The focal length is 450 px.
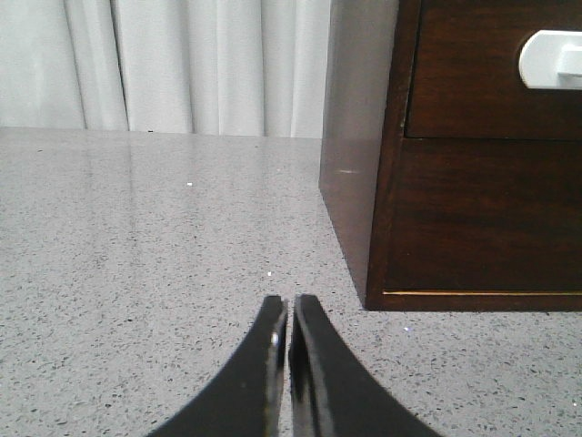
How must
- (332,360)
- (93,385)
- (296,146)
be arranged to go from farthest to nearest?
(296,146), (93,385), (332,360)

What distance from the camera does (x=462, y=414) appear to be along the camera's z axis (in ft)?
0.72

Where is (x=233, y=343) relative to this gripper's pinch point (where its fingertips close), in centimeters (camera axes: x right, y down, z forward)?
(-3.3, 5.0, 14.4)

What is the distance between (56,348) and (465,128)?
0.851 feet

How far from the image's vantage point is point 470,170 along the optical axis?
0.26 m

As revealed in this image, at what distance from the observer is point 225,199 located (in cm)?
47.6

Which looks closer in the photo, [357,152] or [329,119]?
[357,152]

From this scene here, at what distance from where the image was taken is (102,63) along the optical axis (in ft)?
2.30

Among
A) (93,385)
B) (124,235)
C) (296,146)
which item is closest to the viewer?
(93,385)

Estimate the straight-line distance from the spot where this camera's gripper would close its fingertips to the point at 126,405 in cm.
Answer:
14.3

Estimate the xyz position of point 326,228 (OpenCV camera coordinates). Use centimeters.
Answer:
(3.3, 2.7, 41.6)

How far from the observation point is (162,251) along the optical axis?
1.189 ft

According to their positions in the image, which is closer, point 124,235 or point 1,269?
point 1,269

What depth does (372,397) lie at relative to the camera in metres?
0.07

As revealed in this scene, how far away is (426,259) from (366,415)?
0.23 meters

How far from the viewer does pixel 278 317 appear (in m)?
0.10

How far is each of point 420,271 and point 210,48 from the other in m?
0.54

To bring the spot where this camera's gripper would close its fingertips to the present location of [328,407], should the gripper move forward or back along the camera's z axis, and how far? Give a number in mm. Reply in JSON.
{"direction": "back", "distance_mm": 48}

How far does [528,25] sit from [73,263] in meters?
0.34

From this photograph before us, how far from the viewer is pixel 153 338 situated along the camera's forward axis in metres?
0.26

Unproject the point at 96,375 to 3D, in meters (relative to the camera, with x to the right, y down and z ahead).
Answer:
(-0.101, 0.090, 0.234)

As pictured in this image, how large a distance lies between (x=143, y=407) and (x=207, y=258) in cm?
14.8

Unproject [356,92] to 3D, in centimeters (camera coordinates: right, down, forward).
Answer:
(4.7, -7.8, 32.4)

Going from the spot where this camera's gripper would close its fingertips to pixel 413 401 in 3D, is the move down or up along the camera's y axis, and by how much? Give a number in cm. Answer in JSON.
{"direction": "down", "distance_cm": 6.7}

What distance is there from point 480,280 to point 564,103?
0.383ft

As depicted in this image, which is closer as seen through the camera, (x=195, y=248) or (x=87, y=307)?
(x=87, y=307)

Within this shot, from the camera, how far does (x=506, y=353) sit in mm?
261
